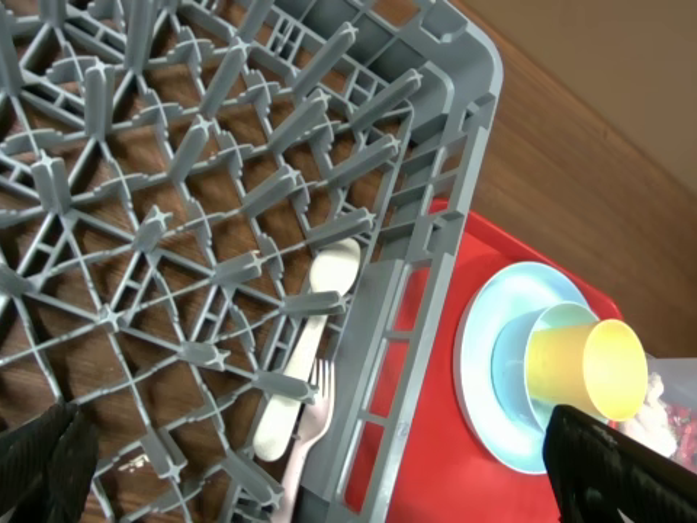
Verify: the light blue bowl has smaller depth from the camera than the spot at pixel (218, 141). nope
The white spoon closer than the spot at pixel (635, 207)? yep
